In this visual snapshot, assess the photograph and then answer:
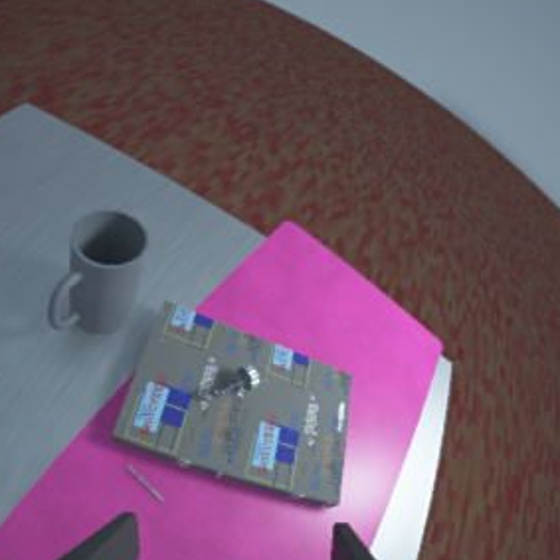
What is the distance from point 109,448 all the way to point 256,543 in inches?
5.96

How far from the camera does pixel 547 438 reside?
1.566 m

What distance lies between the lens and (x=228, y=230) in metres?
0.532

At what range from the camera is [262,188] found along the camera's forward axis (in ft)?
5.528

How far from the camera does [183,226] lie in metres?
0.504

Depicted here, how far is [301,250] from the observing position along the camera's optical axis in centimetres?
56.6

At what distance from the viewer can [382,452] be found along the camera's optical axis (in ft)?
1.388

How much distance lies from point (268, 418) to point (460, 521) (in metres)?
1.148

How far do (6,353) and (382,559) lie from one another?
0.415 m

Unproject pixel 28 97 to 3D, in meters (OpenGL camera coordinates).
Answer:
(-1.063, 0.831, -1.492)

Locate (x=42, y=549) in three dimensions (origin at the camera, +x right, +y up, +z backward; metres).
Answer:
(-0.184, -0.198, -0.237)

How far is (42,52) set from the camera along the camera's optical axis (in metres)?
1.760

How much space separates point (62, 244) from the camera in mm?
416

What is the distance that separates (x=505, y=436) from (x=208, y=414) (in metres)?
1.547

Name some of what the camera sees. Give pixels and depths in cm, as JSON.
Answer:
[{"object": "mug", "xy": [101, 283], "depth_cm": 31.6}, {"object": "book", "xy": [238, 424], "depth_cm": 35.6}, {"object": "bolt", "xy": [242, 380], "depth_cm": 36.8}]
